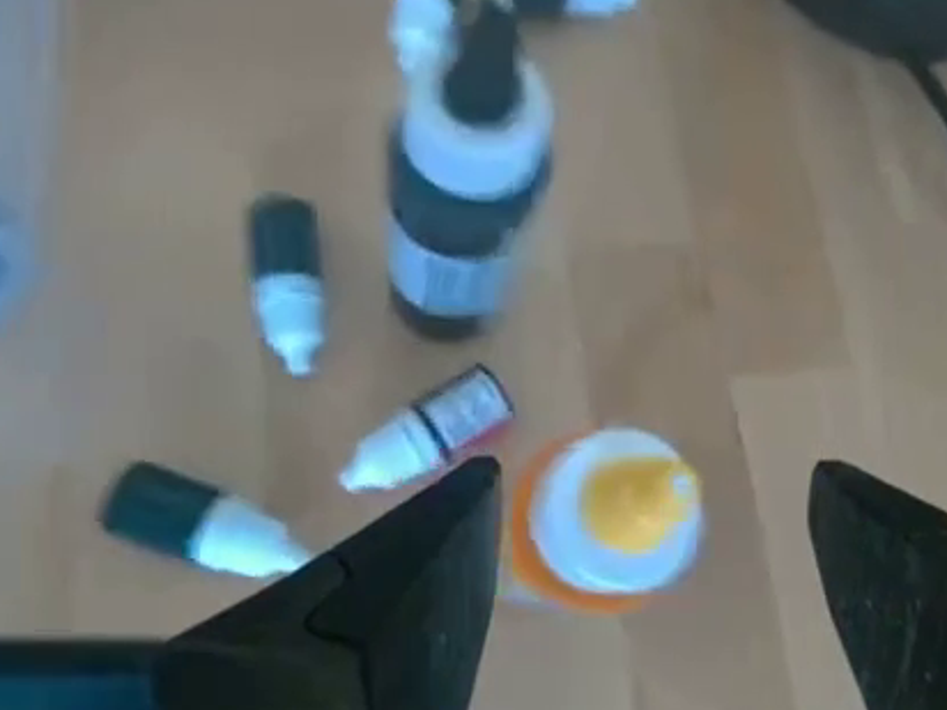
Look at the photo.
Viewing this photo upside down, on which side of the larger black-nozzled bottle located at x=472, y=134 does the yellow pointed cap located at x=640, y=490 appear: left or right?
A. right
B. left
-> B. left
If crop_x is updated from the yellow pointed cap located at x=640, y=490's center x to the larger black-nozzled bottle located at x=472, y=134's center x, does the crop move toward the left or right?
A. left
B. right
-> A. left
